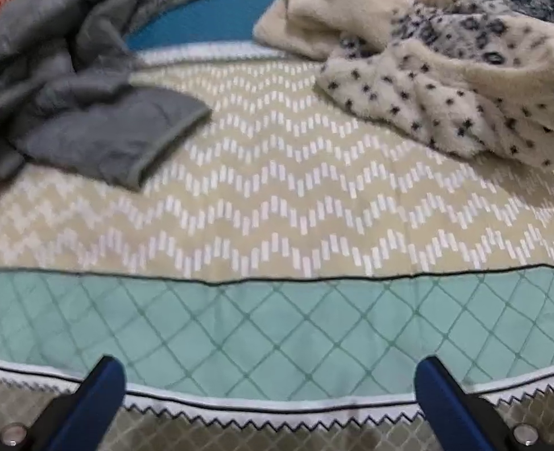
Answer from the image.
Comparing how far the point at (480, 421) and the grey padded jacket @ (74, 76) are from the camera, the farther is the grey padded jacket @ (74, 76).
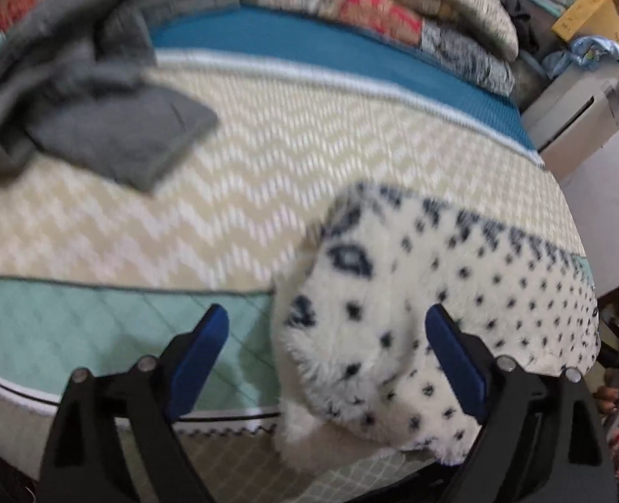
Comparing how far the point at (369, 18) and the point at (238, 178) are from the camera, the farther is the point at (369, 18).
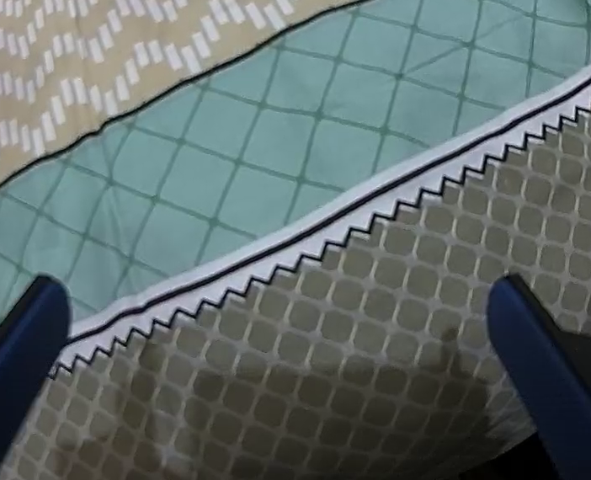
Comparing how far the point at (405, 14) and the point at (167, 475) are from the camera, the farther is the point at (405, 14).
